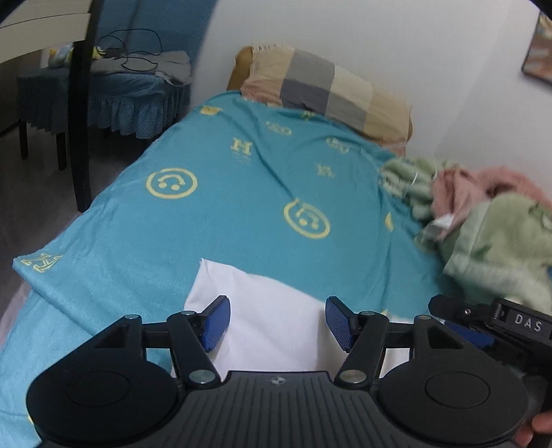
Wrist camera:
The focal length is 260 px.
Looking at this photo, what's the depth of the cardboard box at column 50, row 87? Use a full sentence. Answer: I'd need a view that shows the cardboard box, and this one doesn't.
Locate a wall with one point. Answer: column 414, row 52
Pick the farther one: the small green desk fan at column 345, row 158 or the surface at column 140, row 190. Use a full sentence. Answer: I don't see a small green desk fan.
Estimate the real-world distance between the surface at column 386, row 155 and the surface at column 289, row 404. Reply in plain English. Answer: Straight-line distance, the surface at column 386, row 155 to the surface at column 289, row 404: 91.1 cm.
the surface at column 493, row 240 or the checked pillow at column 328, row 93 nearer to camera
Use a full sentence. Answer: Between the surface at column 493, row 240 and the checked pillow at column 328, row 93, the lens is nearest to the surface at column 493, row 240.
